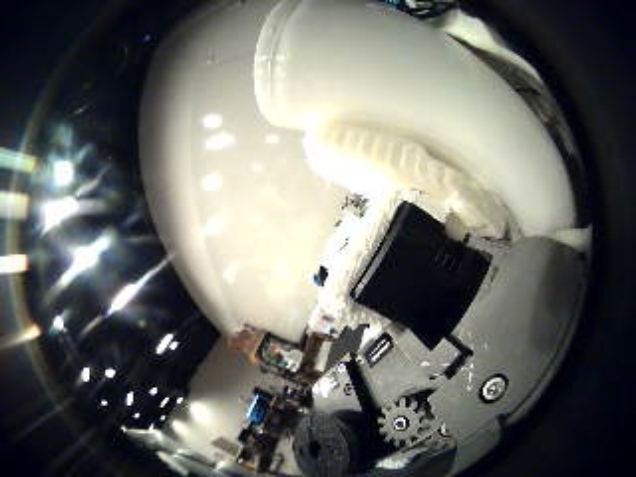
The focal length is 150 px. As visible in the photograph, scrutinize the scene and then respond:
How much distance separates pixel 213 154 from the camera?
0.819 meters

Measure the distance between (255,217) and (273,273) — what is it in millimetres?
512

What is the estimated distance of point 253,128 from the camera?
662 millimetres

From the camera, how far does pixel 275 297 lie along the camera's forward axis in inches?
56.41

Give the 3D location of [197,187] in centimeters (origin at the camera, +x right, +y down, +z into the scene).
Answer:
(-101.1, -41.1, 103.5)

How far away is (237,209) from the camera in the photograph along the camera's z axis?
3.278 ft

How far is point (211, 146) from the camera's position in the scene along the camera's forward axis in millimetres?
790

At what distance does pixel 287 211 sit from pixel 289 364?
153.8 centimetres

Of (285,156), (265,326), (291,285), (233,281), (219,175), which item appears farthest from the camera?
(265,326)

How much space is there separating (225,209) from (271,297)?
0.963m

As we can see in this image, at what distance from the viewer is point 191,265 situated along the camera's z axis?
6.920ft

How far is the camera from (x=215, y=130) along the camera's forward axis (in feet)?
2.351

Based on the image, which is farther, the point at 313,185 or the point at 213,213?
the point at 213,213

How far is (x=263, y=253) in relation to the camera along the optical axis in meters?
1.141

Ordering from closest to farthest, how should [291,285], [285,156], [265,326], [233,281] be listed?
1. [285,156]
2. [291,285]
3. [233,281]
4. [265,326]

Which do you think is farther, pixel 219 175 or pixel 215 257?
pixel 215 257

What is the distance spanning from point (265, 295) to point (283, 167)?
1291mm

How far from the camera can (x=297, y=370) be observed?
117.2 centimetres

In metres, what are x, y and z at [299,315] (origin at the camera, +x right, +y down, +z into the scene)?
(-0.182, 0.825, 1.458)

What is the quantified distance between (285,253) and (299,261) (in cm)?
11.4

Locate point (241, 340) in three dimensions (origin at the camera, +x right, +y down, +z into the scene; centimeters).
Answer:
(-123.1, 172.1, 198.6)

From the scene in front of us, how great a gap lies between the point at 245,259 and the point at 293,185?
0.861 m

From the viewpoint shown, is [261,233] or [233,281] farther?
[233,281]
